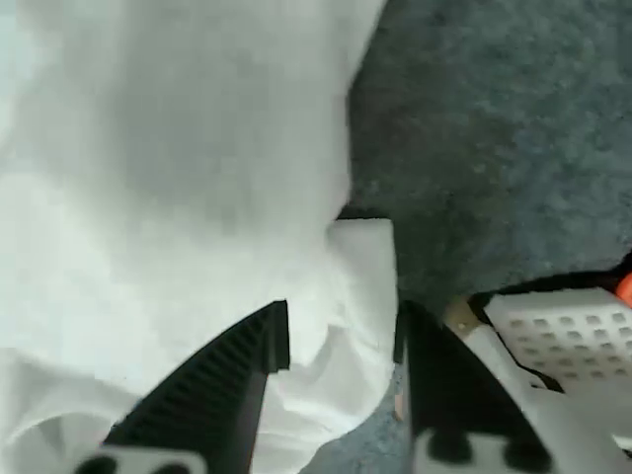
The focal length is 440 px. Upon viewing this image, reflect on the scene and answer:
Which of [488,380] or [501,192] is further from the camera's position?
[501,192]

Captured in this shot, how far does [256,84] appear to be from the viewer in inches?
6.73

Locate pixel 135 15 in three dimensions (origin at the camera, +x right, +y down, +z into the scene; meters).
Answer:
(-0.064, -0.080, 0.160)

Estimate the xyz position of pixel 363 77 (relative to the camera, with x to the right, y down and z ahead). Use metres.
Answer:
(0.019, -0.061, 0.170)

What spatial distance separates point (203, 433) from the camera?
0.272 feet

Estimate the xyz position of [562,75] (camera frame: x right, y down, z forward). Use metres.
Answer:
(0.094, -0.062, 0.169)

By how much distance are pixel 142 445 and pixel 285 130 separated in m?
0.13

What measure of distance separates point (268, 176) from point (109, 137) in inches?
2.47

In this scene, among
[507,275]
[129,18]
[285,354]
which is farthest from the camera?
[507,275]

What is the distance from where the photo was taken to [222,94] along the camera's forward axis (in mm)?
172

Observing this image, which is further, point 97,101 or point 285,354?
point 97,101

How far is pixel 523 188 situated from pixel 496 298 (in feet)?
0.17

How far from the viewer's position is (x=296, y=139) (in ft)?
0.58

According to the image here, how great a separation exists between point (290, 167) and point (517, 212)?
0.10m

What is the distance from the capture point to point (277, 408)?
21.8 centimetres

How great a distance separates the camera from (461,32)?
0.16 metres

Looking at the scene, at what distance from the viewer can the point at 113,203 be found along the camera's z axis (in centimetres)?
18.2

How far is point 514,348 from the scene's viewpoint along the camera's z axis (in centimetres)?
19.6

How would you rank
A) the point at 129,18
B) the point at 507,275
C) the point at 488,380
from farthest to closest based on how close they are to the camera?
the point at 507,275
the point at 129,18
the point at 488,380

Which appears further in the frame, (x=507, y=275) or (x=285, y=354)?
(x=507, y=275)

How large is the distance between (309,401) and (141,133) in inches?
5.54

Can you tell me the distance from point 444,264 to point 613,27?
109mm

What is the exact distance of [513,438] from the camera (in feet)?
0.25
